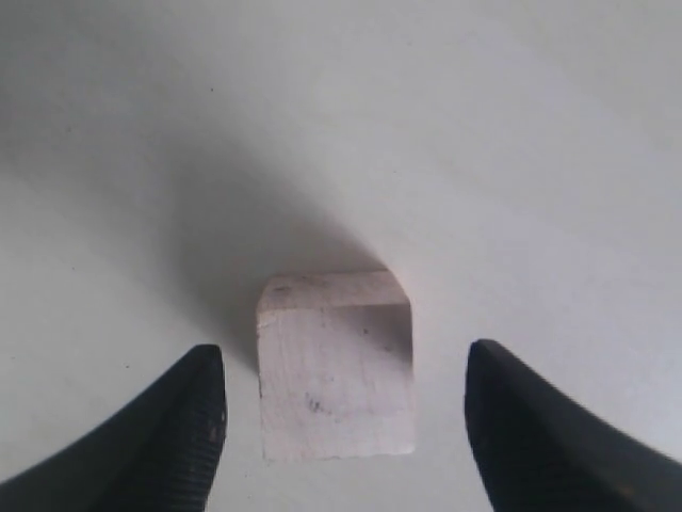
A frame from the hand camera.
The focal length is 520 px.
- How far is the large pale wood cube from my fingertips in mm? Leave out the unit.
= 13
